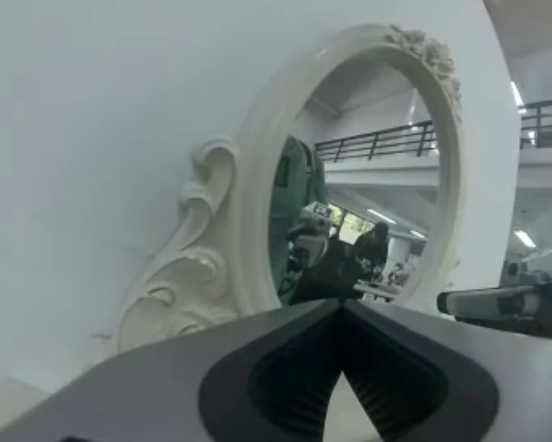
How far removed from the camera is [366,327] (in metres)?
0.09

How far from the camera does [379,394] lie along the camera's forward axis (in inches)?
3.20

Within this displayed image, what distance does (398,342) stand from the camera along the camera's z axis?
6.7 centimetres

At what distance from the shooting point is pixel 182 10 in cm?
24.5

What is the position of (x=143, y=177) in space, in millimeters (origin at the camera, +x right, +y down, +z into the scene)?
(-150, -44, 273)

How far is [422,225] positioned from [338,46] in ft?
1.34

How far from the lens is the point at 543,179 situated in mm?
1539

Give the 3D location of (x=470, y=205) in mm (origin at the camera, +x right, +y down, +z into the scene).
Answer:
(499, -25, 509)

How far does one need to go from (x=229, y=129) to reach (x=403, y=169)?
1.125ft

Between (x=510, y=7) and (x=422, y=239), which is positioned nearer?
(x=422, y=239)

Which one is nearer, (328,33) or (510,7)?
(328,33)

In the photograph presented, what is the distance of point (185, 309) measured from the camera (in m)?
0.28

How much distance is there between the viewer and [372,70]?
0.34 meters

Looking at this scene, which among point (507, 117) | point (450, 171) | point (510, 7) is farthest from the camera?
point (510, 7)

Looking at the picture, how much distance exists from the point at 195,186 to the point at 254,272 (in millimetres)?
120

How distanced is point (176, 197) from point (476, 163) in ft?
2.30

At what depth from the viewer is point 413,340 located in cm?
6.5
